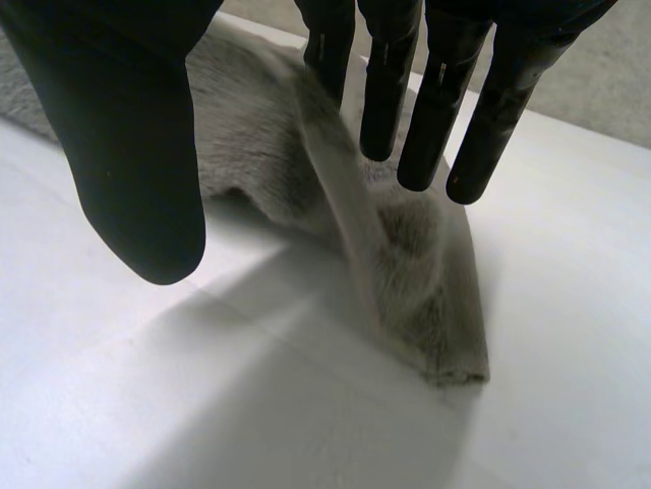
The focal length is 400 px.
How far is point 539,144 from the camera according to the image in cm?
44.1

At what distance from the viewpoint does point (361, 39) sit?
620 mm

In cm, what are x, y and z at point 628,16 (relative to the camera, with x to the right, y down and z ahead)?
(35.1, -25.7, 45.6)

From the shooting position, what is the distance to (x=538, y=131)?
0.468 meters

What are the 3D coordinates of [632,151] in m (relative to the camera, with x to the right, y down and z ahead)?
(0.371, -0.107, 0.474)

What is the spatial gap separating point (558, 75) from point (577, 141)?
0.339ft

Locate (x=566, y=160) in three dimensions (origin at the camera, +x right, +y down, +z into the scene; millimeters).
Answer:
(256, -84, 417)

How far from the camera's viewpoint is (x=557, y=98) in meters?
0.522

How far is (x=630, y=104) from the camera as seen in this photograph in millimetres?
487

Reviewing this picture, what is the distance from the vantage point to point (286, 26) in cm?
67.4

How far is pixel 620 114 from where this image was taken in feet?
1.625

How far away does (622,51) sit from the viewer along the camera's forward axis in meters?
0.471

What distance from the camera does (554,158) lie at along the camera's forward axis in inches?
16.44
